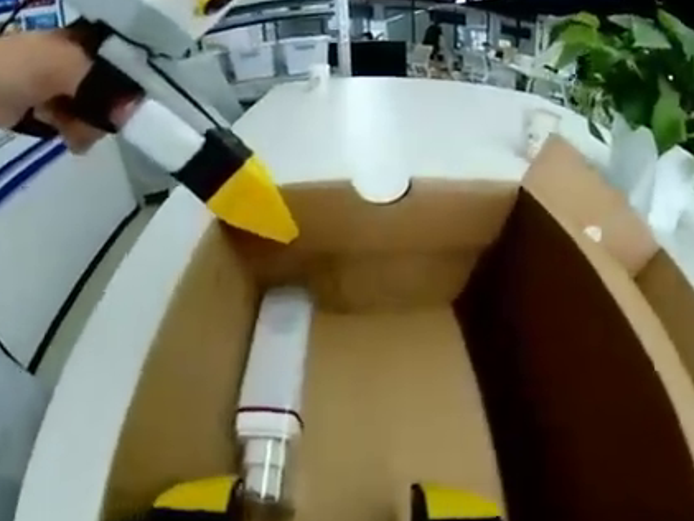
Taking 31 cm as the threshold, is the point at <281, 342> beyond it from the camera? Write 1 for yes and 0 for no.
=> 0
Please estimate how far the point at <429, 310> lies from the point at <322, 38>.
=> Roughly 201.3 cm.
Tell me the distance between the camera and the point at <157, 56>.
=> 12.9 cm from the camera.
